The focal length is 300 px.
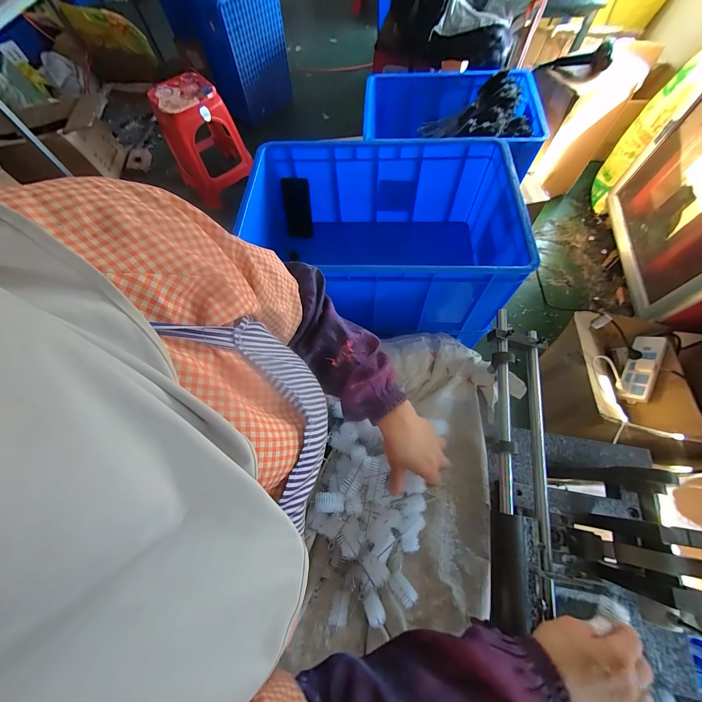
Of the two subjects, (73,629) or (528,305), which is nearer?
(73,629)

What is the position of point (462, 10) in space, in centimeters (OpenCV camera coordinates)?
(44.6, -136.4, 118.2)

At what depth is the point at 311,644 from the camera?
0.41m

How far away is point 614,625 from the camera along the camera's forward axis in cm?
30.5

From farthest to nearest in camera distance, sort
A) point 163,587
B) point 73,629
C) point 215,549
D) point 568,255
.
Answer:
point 568,255 → point 215,549 → point 163,587 → point 73,629

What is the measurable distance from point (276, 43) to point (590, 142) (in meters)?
2.05

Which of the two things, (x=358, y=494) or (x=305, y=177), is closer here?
(x=358, y=494)

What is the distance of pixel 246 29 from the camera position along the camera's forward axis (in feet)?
5.83

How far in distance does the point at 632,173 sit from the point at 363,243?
49.33 inches

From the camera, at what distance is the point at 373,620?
1.325 feet

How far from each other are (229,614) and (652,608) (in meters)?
0.52

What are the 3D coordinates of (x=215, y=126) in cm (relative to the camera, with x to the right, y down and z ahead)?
(-81.8, -136.1, 178.7)

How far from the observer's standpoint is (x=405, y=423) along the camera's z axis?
1.177ft

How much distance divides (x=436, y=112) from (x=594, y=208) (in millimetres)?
992

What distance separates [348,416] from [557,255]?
1624 mm

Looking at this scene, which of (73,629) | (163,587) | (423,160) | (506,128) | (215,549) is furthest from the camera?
(506,128)

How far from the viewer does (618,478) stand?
0.41 m

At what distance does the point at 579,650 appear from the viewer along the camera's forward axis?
27.5 cm

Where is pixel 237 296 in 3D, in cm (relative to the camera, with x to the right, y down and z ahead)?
(-8.6, -4.2, 22.5)

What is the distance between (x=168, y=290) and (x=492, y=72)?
1547mm

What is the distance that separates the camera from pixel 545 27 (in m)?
1.40

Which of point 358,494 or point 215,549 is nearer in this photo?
point 215,549

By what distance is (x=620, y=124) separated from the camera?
1523 millimetres
